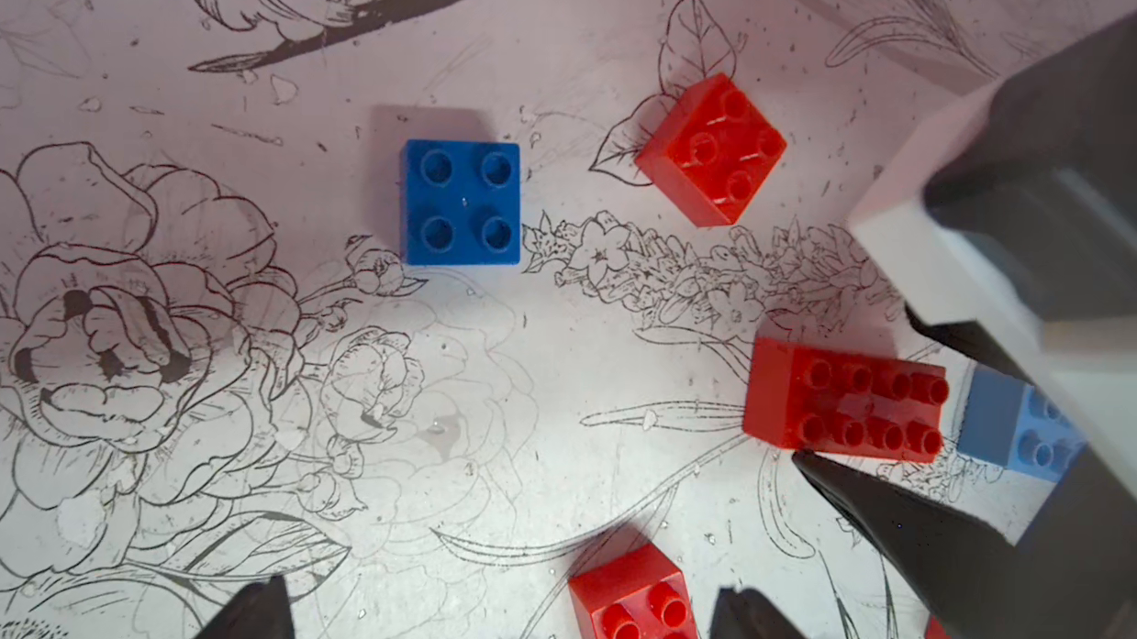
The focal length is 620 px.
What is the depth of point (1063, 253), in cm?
8.9
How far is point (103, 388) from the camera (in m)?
0.16
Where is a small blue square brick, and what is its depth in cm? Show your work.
Location: (464, 178)
Opposite edges: (403, 202), (519, 202)
Apparent span = 519 - 403 = 116 px
Actual span ≈ 3.2 cm
Distance = focal length · actual span / apparent span = 620 · 3.2 / 116 = 17.1 cm
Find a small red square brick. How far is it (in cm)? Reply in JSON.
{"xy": [715, 148], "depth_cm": 18.1}
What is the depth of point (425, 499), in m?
0.19
